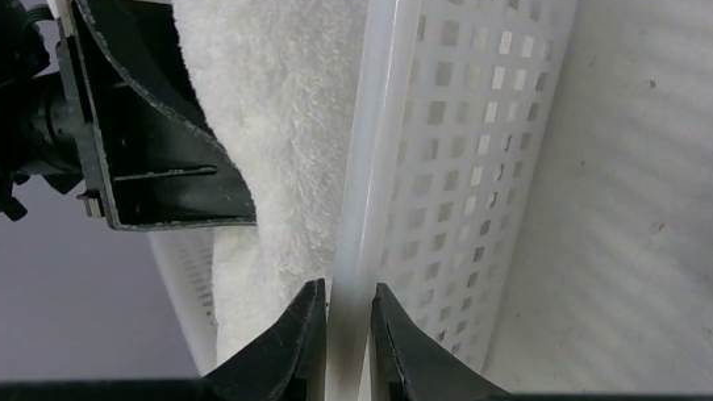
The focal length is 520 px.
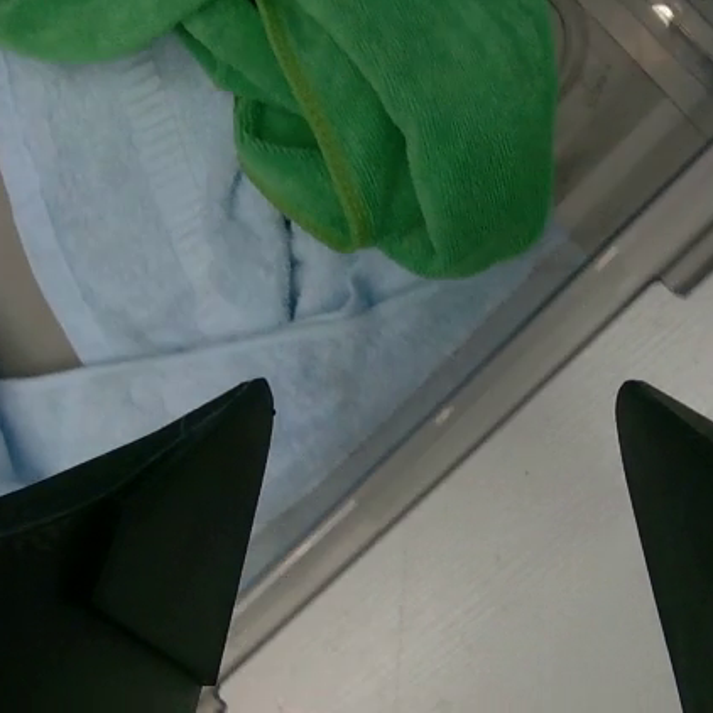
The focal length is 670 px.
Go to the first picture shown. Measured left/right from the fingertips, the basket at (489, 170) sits 46 millimeters right.
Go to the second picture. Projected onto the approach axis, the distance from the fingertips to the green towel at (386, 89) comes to 87 millimeters.
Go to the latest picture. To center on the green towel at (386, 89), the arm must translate left.
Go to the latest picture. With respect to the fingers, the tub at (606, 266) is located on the right.
